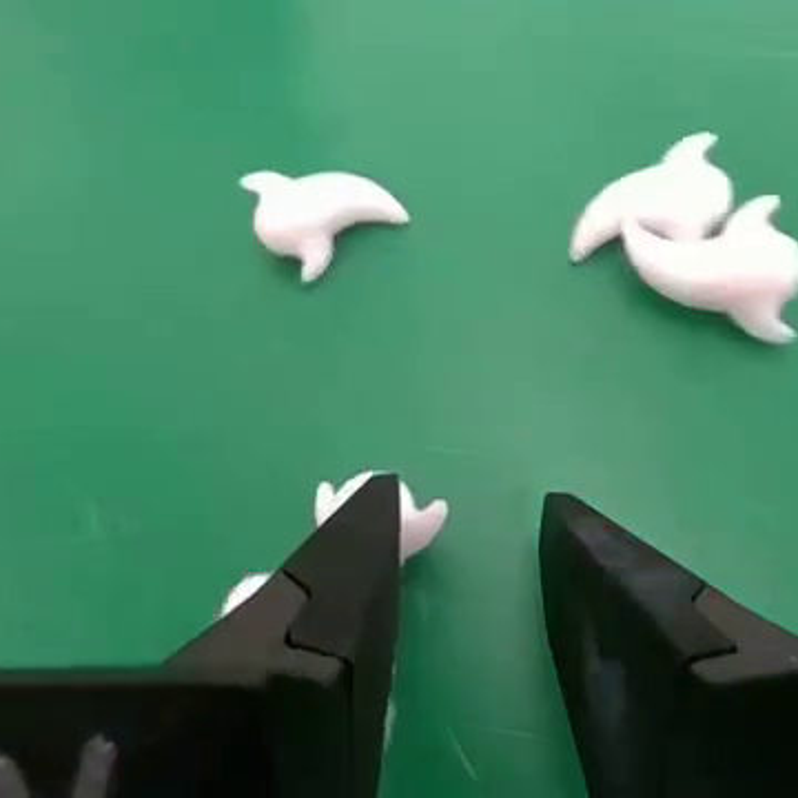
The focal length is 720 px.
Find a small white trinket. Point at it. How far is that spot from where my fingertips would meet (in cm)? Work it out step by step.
Where the fingertips would meet: at (469, 524), depth ≈ 10.9 cm
Small white trinket: at (318, 202), depth ≈ 15.0 cm
Ahead = object depth − fingertip depth = 15.0 − 10.9 = 4.1 cm
Right of the fingertips ≈ -2.8 cm
Down from the fingertips ≈ -6.0 cm
Total distance = √(ahead² + right² + down²) = √(4.1² + (-2.8)² + (-6.0)²) = 7.8 cm
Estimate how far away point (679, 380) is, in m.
0.127
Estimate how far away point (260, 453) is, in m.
0.131
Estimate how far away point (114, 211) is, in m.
0.169
